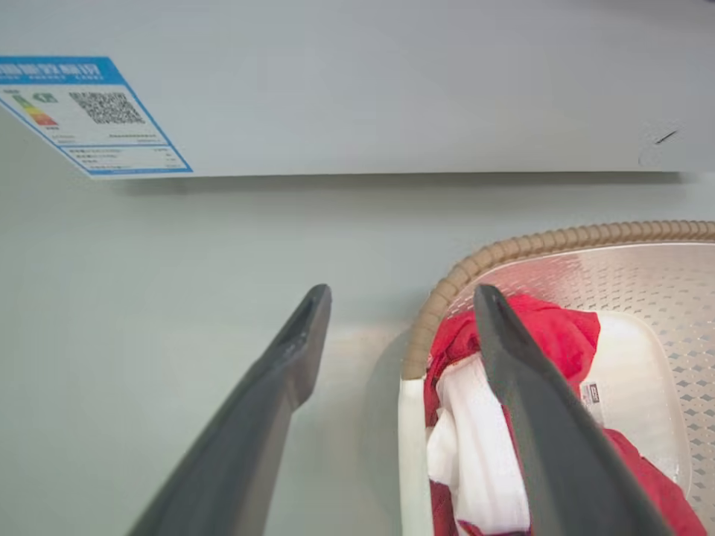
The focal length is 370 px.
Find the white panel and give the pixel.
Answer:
(445,90)

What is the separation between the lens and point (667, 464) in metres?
0.228

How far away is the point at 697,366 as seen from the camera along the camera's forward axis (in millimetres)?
225

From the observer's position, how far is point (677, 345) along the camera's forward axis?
239 millimetres

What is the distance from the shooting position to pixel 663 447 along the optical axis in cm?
23.3

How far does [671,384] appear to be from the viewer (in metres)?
0.241

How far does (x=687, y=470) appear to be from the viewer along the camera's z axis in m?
0.222

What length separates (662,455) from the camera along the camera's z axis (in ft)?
0.756

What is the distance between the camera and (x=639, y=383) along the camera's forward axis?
24.8 cm
